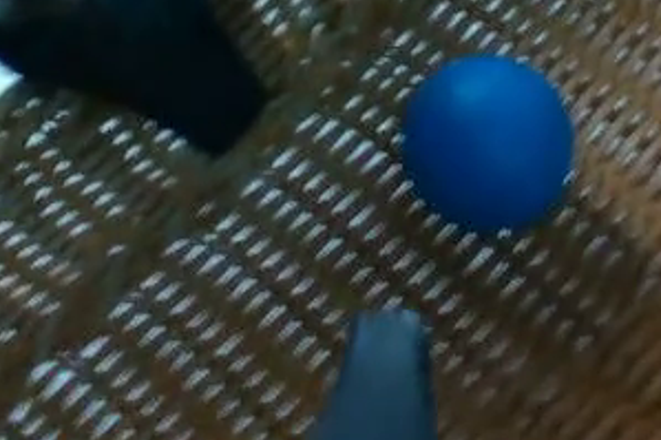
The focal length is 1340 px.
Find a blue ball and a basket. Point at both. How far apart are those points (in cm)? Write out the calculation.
Blue ball: at (487, 151), depth ≈ 35.9 cm
Basket: at (78, 334), depth ≈ 39.0 cm
Offset in the image plane ≈ 12.7 cm
Depth offset = 39.0 - 35.9 = 3.1 cm
Straight-line distance = √(offset in the image plane² + depth offset²) = √(12.7² + 3.1²) = 13.1 cm
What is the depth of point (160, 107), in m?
0.336
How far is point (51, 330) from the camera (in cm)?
38.3
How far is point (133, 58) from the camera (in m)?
0.314
